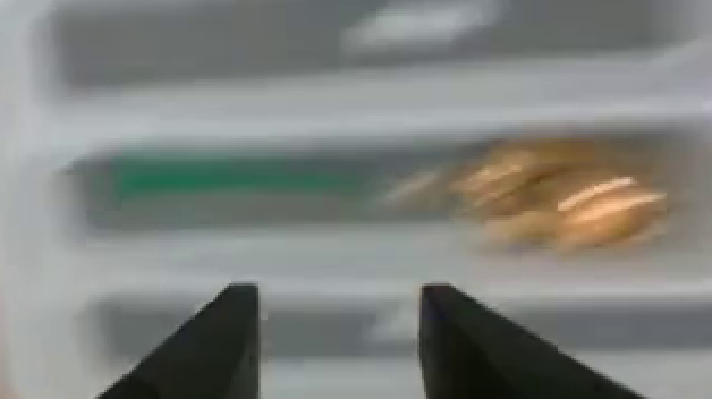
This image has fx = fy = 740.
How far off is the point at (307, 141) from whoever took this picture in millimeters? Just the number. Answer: 273
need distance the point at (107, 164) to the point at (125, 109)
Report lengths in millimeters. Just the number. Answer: 23
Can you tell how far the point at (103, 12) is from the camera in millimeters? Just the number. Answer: 260
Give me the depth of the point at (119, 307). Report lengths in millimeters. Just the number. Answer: 290
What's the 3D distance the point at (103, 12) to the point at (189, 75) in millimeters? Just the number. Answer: 39
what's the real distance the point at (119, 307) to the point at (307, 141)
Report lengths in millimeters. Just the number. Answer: 103
